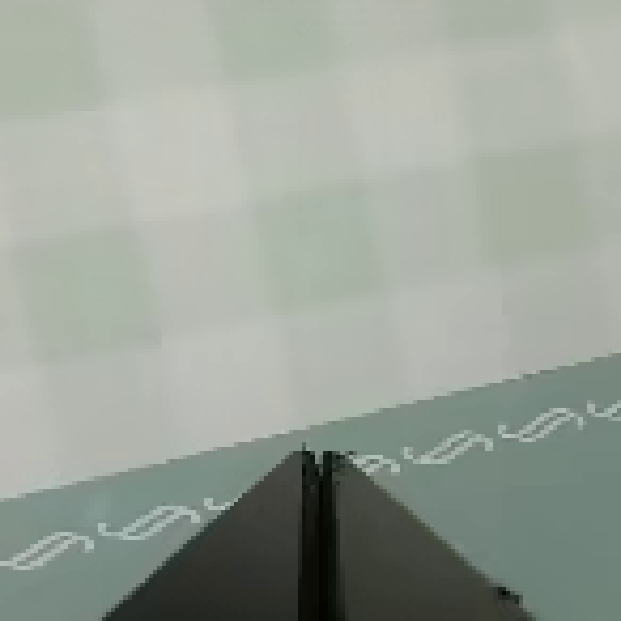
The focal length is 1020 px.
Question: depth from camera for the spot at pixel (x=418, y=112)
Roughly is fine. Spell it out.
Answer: thirty-four centimetres

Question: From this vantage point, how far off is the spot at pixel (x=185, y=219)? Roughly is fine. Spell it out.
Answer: thirty-three centimetres

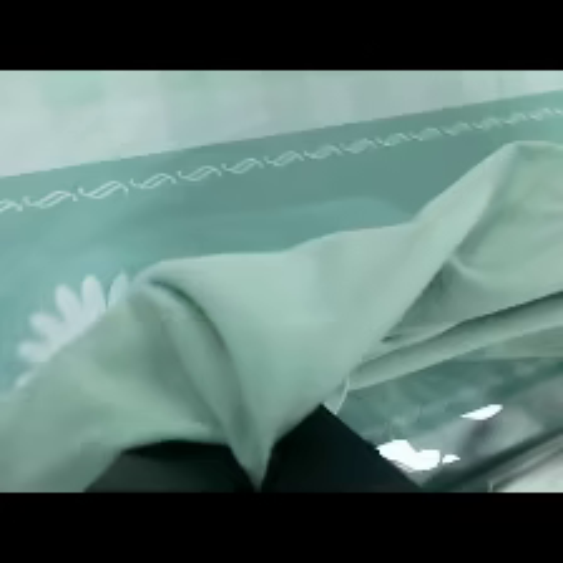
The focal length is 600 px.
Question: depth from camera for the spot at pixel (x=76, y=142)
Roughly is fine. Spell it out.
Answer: forty centimetres

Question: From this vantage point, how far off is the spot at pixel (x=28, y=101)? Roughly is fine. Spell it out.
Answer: thirty-nine centimetres

